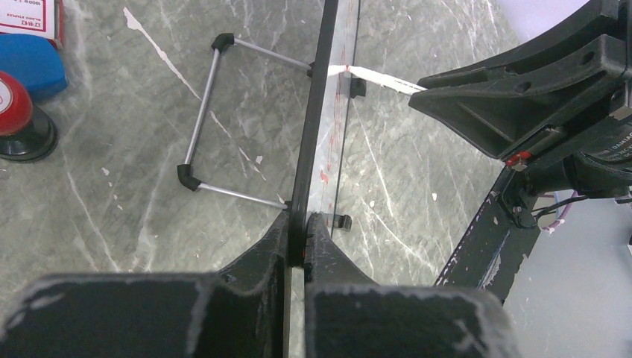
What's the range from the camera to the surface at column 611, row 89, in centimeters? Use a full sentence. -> The surface at column 611, row 89 lies at roughly 16.5 cm from the camera.
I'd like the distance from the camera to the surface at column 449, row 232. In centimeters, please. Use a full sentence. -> The distance between the lens and the surface at column 449, row 232 is 42.7 cm.
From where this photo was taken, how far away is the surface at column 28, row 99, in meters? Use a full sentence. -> The distance from the camera to the surface at column 28, row 99 is 0.185 m.
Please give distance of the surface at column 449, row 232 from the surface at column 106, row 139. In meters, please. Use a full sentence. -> The estimated distance from the surface at column 106, row 139 to the surface at column 449, row 232 is 0.400 m.
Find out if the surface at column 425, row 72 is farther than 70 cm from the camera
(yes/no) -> no
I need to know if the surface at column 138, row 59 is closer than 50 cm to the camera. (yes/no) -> yes
